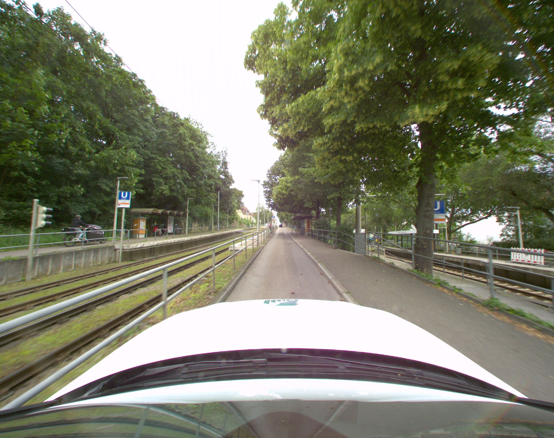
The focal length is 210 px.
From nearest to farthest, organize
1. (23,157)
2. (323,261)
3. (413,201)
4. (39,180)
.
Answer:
1. (323,261)
2. (23,157)
3. (39,180)
4. (413,201)

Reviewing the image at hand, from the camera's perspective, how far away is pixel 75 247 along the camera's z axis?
1206 cm

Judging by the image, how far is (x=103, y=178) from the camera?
65.3ft

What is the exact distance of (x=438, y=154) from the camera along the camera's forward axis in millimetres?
5856

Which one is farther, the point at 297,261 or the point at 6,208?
the point at 6,208

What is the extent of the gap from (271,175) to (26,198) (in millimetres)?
22462

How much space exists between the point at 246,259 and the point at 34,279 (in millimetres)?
8452

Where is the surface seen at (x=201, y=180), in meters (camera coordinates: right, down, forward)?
(-11.90, -6.01, 33.79)

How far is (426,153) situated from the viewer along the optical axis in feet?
18.0

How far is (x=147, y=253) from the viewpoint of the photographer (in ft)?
51.7

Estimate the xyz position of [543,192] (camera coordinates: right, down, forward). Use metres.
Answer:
(22.82, -2.26, 18.20)

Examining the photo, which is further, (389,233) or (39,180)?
(39,180)

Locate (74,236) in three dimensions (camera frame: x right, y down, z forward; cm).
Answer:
(-1148, 99, 1222)

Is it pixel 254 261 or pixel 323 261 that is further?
pixel 254 261

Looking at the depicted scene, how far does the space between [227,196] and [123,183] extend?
26.7m

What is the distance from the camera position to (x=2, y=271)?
7.74m

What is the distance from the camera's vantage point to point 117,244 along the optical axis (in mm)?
13499

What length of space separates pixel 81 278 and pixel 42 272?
5.43ft

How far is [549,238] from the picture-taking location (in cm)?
2399

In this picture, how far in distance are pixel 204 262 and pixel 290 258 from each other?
6983 millimetres

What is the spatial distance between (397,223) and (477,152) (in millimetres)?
65210

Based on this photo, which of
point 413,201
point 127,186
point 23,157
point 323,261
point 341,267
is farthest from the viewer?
point 413,201

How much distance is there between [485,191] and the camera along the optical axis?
2229cm
